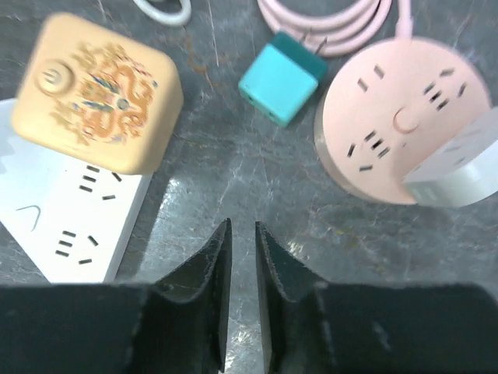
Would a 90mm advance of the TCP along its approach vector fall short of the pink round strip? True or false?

false

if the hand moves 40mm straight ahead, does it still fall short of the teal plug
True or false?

true

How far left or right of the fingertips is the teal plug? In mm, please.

right 20mm

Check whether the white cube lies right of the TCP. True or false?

true

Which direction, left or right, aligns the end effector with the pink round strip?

right

